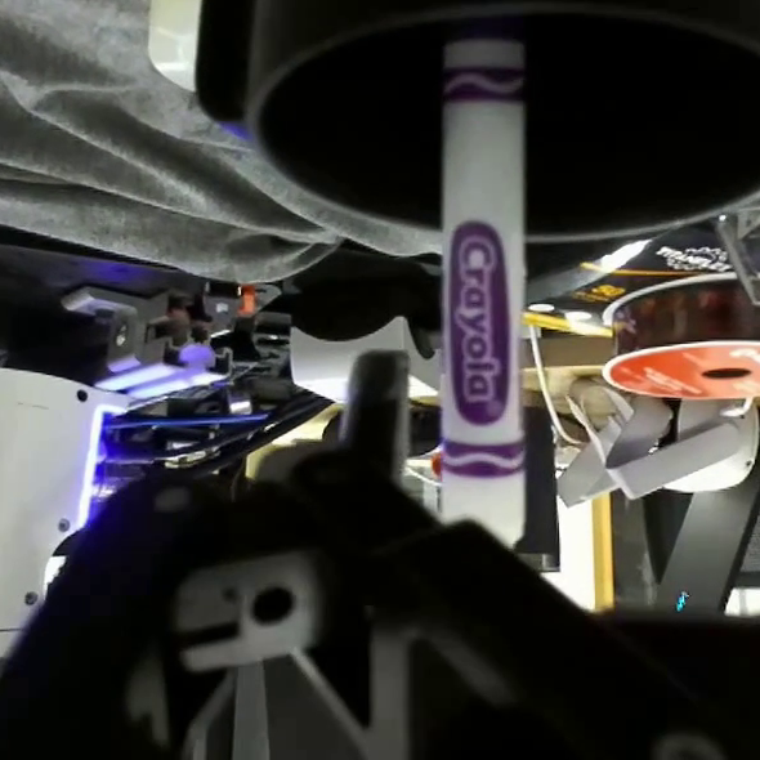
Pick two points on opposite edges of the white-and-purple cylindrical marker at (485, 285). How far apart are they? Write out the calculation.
True size: about 1.3 cm
Opposite edges: (444, 285), (523, 286)
Size in pixels = sqrt((523 - 444)^2 + (286 - 285)^2) = 79 px
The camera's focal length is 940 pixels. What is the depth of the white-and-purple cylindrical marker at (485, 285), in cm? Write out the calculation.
Depth = focal length * true size / size in pixels = 940 * 1.3 / 79 = 15.5 cm
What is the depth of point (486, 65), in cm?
16.2
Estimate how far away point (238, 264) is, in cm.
43.8
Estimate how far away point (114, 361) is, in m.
0.549
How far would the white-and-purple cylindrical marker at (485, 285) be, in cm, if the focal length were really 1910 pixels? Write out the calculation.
Depth = focal length * true size / size in pixels = 1910 * 1.3 / 79 = 31.4 cm
